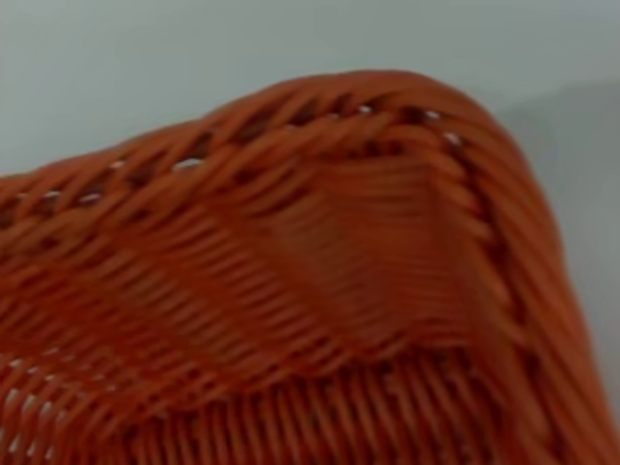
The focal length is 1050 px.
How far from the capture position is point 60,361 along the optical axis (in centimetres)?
28.8

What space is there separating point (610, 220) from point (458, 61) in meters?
0.066

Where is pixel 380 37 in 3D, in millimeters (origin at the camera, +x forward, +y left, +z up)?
(310, -21, 58)

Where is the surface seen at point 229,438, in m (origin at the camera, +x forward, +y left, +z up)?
(0.287, 0.022, -0.055)

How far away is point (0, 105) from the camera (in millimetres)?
382

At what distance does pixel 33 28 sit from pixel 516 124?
19.4 centimetres

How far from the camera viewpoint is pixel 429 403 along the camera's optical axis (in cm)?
26.3

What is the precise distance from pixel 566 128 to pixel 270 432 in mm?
112

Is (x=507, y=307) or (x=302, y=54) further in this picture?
(x=302, y=54)

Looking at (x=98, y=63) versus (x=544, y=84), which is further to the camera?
(x=98, y=63)

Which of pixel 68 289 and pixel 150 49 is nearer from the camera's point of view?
pixel 68 289

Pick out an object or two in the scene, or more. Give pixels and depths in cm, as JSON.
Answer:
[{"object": "orange basket", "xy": [302, 354], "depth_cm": 27.6}]

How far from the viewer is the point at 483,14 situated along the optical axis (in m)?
0.295

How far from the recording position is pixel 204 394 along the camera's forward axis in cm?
29.1

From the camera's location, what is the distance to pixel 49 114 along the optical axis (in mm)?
369

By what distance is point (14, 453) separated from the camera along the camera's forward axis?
300 millimetres

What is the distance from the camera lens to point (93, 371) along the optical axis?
292mm

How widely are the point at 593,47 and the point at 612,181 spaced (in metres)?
0.039
